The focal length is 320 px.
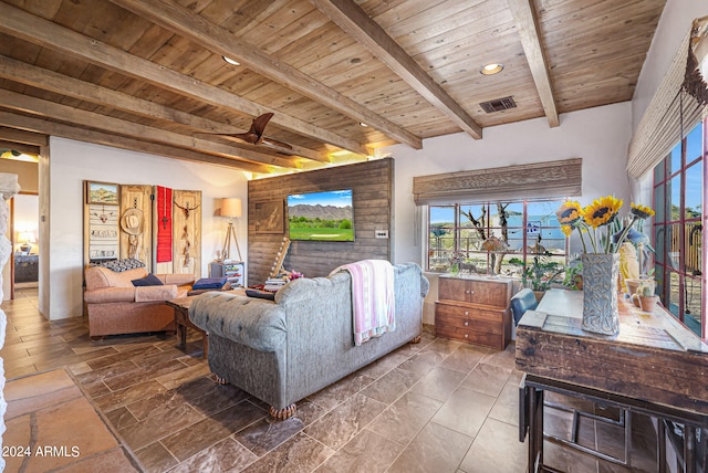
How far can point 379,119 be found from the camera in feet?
12.6

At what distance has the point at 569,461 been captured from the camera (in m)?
1.83

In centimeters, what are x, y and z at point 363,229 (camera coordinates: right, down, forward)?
(15, -11, 505)

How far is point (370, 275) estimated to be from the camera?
9.15ft

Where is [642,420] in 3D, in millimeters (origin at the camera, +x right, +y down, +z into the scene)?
(1985, 1269, 2227)

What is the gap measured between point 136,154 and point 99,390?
13.4 ft

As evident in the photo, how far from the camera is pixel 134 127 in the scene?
4207mm

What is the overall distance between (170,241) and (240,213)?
4.27ft

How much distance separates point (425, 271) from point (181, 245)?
434cm

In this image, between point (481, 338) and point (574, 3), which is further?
point (481, 338)

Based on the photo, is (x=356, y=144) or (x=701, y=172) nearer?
(x=701, y=172)

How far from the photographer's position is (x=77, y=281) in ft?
15.8

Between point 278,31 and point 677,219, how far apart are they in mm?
2824

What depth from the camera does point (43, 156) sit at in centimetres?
482

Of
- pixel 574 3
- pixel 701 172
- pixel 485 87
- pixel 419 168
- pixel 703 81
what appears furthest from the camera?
pixel 419 168

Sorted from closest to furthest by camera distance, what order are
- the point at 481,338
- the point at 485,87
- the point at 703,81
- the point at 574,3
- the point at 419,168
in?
the point at 703,81, the point at 574,3, the point at 485,87, the point at 481,338, the point at 419,168

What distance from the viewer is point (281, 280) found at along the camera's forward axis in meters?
4.32

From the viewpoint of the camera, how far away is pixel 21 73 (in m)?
2.71

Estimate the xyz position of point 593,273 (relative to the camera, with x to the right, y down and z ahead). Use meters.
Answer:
(1.06, 0.16, 1.43)

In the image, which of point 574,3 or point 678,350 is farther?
point 574,3

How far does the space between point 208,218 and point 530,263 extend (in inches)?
218

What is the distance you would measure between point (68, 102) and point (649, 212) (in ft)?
17.2

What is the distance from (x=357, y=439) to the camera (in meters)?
2.01
